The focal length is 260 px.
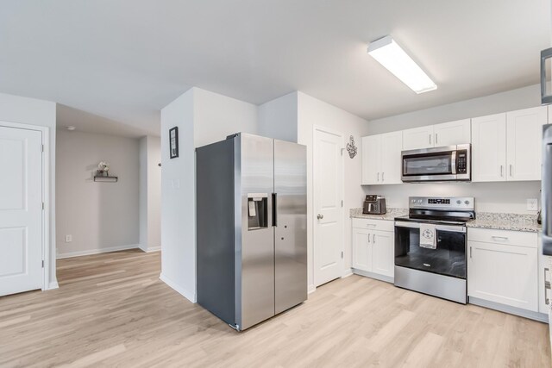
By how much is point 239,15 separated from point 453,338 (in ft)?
10.1

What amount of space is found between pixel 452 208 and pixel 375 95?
71.7 inches

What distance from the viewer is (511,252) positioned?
2.64 m

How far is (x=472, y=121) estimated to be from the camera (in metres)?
3.14

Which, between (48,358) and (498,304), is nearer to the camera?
(48,358)

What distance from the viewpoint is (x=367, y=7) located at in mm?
1717

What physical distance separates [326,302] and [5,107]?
449cm

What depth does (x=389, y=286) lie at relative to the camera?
3453 millimetres

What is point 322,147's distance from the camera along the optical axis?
349 centimetres

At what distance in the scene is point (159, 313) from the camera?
2740 mm

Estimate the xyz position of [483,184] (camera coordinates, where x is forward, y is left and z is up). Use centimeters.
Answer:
(332, -263, -1)

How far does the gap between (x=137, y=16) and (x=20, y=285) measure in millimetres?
3603

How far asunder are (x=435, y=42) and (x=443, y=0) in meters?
0.53

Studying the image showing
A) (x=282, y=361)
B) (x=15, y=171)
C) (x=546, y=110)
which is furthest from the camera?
(x=15, y=171)

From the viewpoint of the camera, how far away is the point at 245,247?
2381 millimetres

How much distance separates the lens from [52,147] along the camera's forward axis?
11.3ft

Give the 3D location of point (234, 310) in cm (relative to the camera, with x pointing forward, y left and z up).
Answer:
(240, 38, -116)

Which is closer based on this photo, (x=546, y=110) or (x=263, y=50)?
(x=263, y=50)

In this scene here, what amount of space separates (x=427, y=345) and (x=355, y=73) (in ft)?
8.40

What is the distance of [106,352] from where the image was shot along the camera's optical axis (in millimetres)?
2084

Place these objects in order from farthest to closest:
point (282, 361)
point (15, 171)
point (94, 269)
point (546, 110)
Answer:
point (94, 269)
point (15, 171)
point (546, 110)
point (282, 361)

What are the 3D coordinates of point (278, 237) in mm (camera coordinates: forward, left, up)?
(2678, -22, -546)

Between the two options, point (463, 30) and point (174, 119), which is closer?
point (463, 30)
